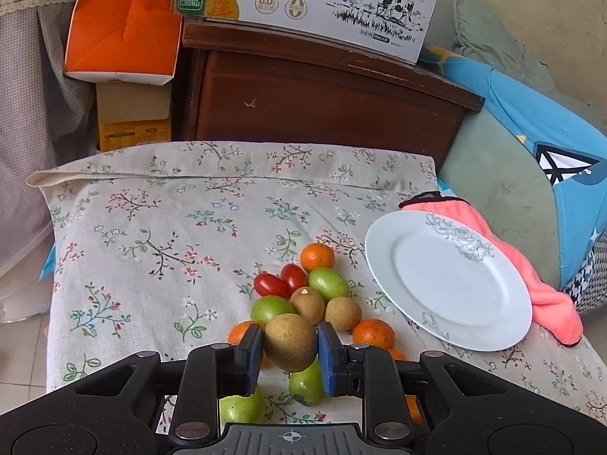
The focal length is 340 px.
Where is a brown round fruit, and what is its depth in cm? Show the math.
Location: (342, 309)
Opposite edges: (329, 301), (355, 325)
Span in pixels = √((355 - 329)² + (325 - 301)²) = 35 px
Physical span ≈ 2.7 cm
Distance from the camera = focal length · physical span / span in pixels = 340 · 2.7 / 35 = 26.2 cm
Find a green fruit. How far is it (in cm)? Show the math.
Location: (324, 281)
Opposite edges: (312, 270), (343, 296)
Span in pixels = √((343 - 312)² + (296 - 270)²) = 40 px
Physical span ≈ 3.3 cm
Distance from the camera = focal length · physical span / span in pixels = 340 · 3.3 / 40 = 28.1 cm
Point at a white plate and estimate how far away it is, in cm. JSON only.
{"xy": [446, 276], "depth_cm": 33.7}
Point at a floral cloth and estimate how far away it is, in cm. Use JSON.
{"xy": [164, 233], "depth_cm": 29.8}
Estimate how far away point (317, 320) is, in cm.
24.9
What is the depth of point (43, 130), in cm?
36.1
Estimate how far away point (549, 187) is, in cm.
39.7
